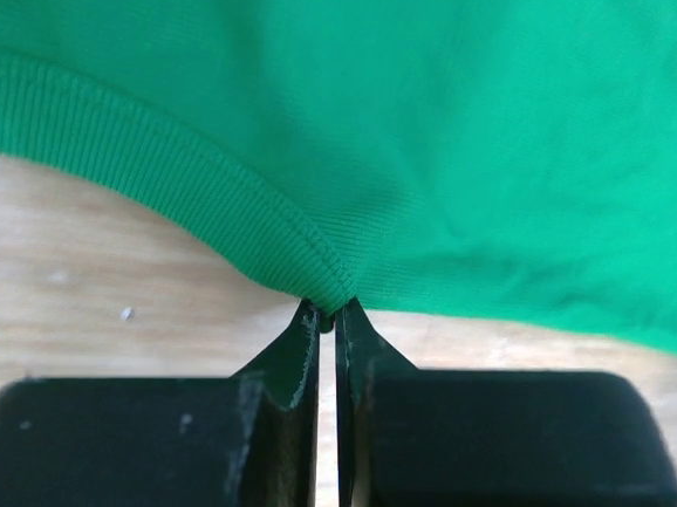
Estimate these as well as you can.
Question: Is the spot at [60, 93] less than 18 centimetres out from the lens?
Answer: Yep.

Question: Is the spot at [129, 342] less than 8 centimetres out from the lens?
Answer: Nope.

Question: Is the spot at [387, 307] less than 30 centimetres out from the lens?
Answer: Yep.

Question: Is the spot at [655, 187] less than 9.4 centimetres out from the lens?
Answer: Nope.

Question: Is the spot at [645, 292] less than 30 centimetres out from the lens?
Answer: Yep.

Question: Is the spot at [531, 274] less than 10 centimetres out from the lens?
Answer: Nope.

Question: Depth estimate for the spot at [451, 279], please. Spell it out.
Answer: Seventeen centimetres.

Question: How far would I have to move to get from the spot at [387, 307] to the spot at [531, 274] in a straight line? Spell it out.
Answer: Six centimetres.

